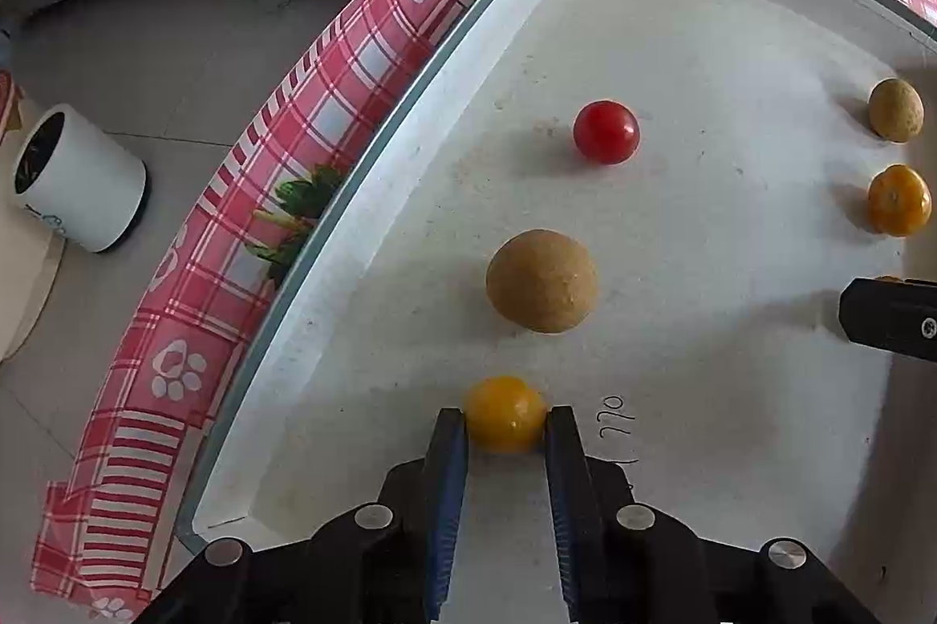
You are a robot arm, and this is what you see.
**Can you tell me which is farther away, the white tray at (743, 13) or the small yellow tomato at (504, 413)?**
the white tray

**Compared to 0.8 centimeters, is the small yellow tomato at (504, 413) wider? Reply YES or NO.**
YES

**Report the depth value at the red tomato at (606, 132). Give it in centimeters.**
about 13.8 centimeters

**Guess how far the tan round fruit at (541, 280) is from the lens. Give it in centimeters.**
about 11.8 centimeters

